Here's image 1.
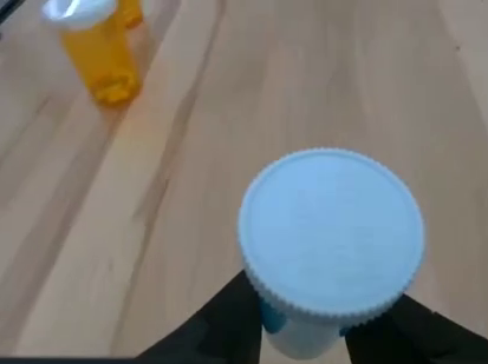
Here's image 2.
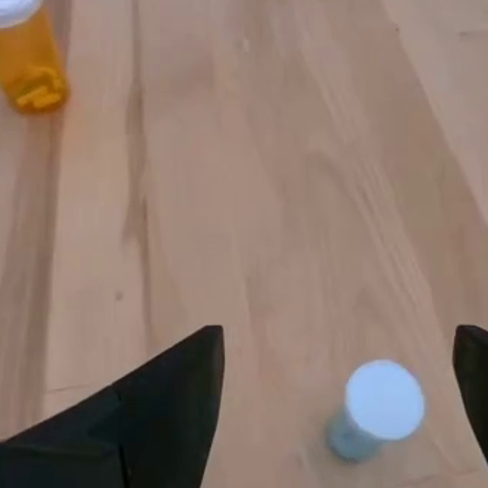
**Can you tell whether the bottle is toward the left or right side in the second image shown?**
Left

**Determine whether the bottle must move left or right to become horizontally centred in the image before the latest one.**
Right

